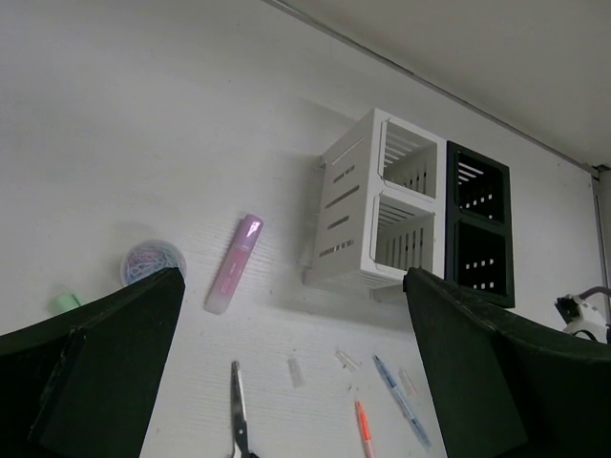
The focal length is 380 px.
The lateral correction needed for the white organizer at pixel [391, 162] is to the right.
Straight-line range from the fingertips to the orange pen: 37.6 cm.
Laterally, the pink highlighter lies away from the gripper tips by 6.7 cm left.
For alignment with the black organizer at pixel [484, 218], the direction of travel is right.
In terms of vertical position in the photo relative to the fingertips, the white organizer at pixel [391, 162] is further up.
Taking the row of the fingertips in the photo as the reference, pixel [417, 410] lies below it.
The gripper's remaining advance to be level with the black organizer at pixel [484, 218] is 21.3 cm.
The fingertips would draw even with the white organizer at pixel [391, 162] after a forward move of 30.8 cm.
